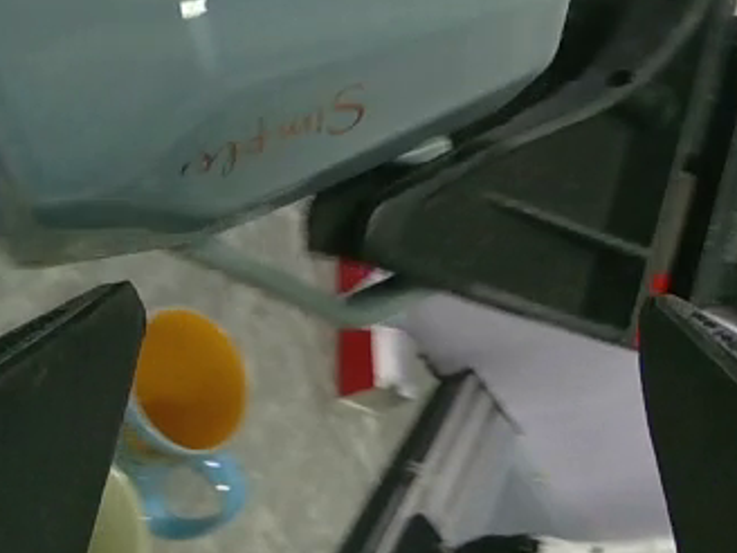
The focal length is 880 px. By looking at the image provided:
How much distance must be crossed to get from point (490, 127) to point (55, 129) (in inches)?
4.16

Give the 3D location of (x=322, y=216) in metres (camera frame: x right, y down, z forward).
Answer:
(-0.010, -0.013, 0.192)

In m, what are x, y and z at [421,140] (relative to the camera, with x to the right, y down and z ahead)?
(0.010, -0.026, 0.169)

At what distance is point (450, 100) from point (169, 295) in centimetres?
52.8

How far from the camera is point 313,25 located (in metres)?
0.136

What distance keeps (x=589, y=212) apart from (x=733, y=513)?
12.3 centimetres

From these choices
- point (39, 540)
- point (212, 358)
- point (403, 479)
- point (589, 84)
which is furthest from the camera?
point (403, 479)

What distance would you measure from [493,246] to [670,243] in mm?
51

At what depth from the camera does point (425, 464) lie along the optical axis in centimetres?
79.4

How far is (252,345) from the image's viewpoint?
0.706 meters

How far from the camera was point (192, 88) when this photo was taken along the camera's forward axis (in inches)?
5.21

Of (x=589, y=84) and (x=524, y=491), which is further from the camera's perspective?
(x=524, y=491)

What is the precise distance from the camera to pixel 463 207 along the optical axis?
0.200 metres

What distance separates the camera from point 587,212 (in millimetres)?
217

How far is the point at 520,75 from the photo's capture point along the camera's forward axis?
0.166 meters

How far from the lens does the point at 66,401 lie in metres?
0.125

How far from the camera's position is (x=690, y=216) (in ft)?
0.749

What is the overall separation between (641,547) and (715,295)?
414 millimetres

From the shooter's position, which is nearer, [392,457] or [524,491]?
[392,457]

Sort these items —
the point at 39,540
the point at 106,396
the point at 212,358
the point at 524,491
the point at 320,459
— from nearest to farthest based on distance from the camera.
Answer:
the point at 39,540 → the point at 106,396 → the point at 212,358 → the point at 320,459 → the point at 524,491

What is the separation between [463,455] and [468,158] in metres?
0.677

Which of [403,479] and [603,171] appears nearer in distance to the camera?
[603,171]

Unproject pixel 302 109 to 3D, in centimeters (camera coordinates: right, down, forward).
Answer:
(-1.1, -2.8, 14.5)
